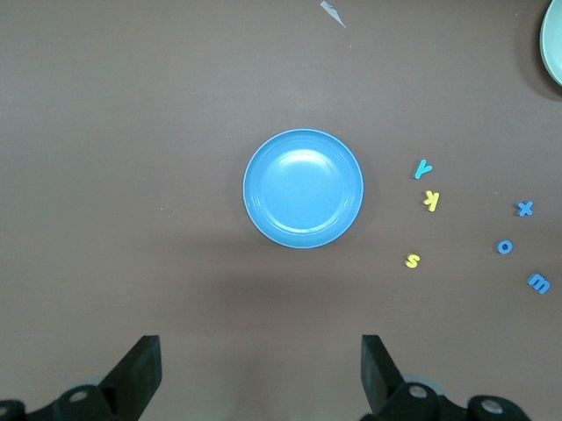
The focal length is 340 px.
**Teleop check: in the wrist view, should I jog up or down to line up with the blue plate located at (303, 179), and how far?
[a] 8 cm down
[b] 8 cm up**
[b] 8 cm up

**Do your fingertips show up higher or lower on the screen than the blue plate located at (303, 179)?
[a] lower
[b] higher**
[a] lower

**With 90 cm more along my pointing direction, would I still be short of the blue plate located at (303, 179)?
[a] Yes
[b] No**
[b] No

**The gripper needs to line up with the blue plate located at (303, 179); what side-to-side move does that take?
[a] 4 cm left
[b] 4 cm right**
[b] 4 cm right

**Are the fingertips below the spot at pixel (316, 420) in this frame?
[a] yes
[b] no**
[b] no

